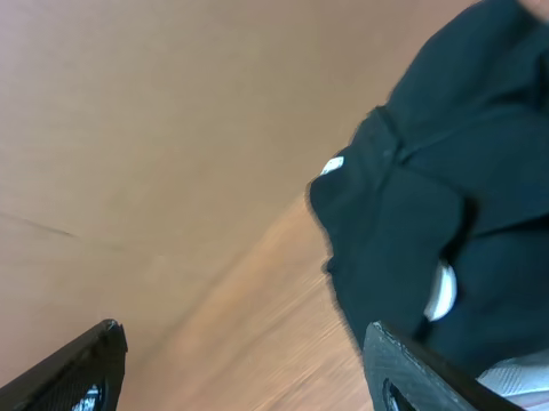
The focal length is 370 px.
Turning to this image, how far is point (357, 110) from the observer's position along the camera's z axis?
534mm

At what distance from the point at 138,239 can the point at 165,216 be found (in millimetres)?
61

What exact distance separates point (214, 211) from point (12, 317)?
1.299ft

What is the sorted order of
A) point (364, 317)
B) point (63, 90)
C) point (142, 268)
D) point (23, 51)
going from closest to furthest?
1. point (364, 317)
2. point (23, 51)
3. point (63, 90)
4. point (142, 268)

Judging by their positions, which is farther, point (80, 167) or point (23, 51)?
point (80, 167)

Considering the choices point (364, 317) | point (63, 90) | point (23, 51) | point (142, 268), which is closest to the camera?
point (364, 317)

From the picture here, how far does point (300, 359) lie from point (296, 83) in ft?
1.138

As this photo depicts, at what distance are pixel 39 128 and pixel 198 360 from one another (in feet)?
1.420

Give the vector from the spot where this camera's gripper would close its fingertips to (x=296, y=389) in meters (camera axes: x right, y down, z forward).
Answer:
(0.034, 0.186, 0.350)

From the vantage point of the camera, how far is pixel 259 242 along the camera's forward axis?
620 mm

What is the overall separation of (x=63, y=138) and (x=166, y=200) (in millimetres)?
162

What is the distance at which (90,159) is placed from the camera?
46.1 centimetres

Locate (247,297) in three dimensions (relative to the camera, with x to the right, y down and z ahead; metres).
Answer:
(-0.043, 0.146, 0.586)

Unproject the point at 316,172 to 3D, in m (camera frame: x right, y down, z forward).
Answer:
(0.064, -0.051, 0.586)

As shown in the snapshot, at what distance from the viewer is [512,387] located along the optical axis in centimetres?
25.8

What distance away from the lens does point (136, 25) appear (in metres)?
0.383

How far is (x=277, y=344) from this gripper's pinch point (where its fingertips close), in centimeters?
43.1

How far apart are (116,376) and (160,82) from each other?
0.401m

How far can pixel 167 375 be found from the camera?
0.669 m

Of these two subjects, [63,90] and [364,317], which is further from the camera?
[63,90]

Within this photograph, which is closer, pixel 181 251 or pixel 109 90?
pixel 109 90

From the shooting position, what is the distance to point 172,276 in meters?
0.648

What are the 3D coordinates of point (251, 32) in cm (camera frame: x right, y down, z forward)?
(-2.8, -20.0, 42.4)

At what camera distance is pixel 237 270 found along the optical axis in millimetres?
636

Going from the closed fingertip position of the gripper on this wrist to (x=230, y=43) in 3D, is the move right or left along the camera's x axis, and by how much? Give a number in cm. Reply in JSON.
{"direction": "left", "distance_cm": 4.3}

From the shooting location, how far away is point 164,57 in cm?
41.2

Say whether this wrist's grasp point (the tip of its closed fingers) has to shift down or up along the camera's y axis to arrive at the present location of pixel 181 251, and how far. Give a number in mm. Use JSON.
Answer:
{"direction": "down", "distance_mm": 44}
